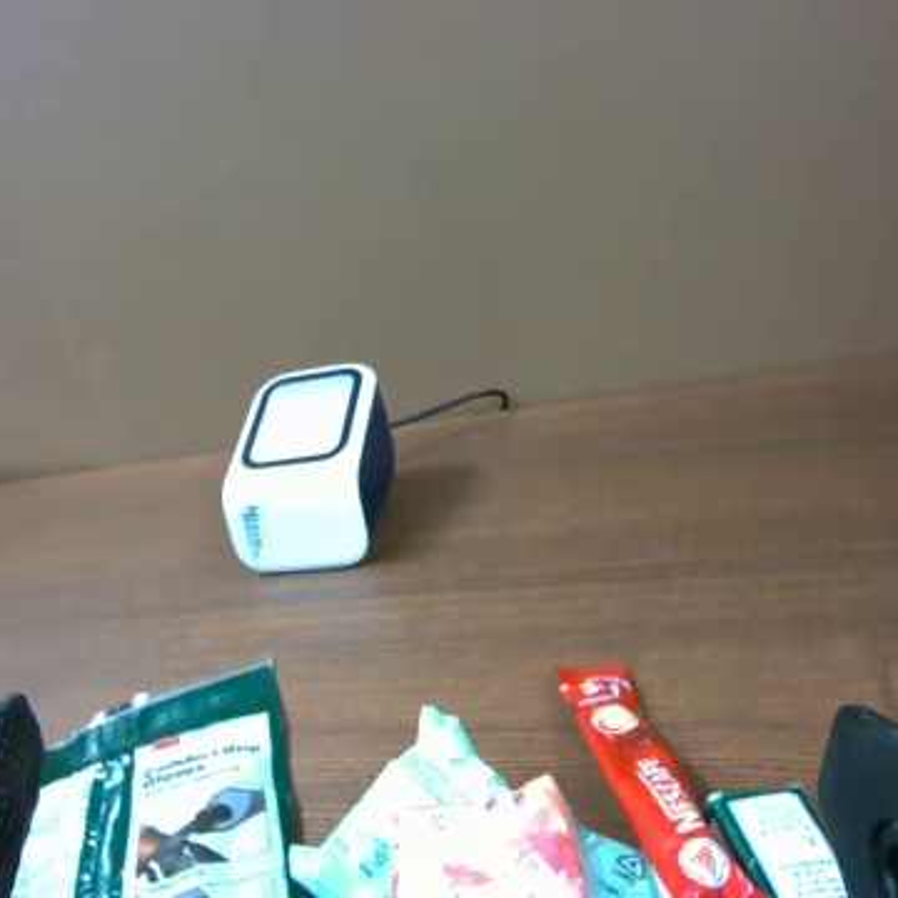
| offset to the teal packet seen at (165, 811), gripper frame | 10.8 cm left, 19.6 cm down and 16.1 cm forward. |
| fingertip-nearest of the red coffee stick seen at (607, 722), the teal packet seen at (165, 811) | The red coffee stick. |
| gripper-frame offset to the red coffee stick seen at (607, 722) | 6.5 cm right, 14.9 cm down and 16.2 cm forward. |
